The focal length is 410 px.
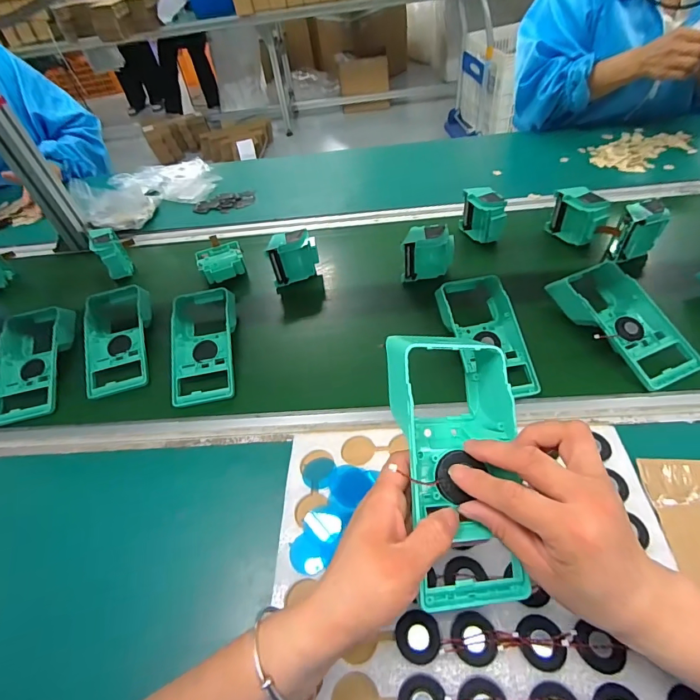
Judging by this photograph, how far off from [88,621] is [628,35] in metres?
1.438

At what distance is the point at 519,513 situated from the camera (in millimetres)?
239

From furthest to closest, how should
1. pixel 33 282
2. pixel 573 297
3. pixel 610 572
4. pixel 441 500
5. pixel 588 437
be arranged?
pixel 33 282 → pixel 573 297 → pixel 441 500 → pixel 588 437 → pixel 610 572

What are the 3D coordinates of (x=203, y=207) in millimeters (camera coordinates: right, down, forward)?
(-320, -312, 898)

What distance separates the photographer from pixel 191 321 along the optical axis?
0.644 meters

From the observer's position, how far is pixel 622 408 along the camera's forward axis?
1.547ft

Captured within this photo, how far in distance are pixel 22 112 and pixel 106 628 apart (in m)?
1.240

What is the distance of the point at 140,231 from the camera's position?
0.865m

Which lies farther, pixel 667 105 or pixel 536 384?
pixel 667 105

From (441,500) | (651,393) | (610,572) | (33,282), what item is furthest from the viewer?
(33,282)

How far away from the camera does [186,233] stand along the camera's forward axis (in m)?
0.857

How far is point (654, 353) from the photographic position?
509 mm

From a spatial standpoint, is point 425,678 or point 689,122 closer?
point 425,678

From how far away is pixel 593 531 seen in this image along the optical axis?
0.223 m

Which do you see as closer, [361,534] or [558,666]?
[361,534]

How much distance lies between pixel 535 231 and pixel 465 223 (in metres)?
0.127

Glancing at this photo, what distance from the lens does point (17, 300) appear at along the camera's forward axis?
863mm

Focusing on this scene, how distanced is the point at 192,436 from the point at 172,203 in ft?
2.148

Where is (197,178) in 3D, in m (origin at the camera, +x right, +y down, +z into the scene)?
(-0.347, -0.391, 0.936)

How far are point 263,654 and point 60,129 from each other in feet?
4.565

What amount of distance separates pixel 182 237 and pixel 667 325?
844 mm

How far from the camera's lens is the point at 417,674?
0.304m

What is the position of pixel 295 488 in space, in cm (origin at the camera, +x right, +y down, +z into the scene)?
(-5.4, 13.7, 40.7)
